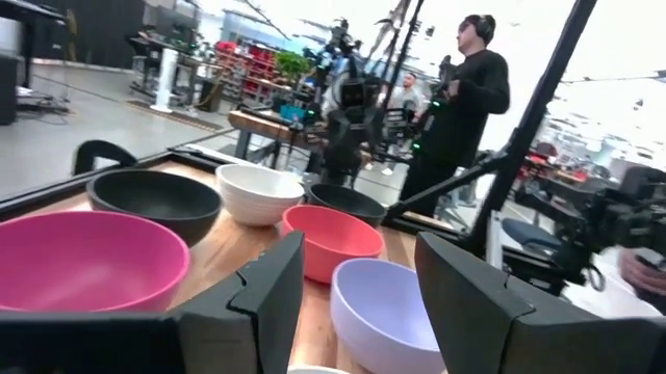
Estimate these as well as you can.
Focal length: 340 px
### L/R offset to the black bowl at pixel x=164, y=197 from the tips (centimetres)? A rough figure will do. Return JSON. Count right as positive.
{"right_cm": -26}

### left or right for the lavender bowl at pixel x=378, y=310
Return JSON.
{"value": "right"}

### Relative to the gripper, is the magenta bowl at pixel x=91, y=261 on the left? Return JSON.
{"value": true}

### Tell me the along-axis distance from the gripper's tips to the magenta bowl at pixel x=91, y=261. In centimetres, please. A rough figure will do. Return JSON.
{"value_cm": 17}

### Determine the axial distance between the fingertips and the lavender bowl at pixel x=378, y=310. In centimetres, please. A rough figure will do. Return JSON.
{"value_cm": 23}

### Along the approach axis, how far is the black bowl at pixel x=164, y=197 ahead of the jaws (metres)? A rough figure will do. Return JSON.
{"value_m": 0.35}

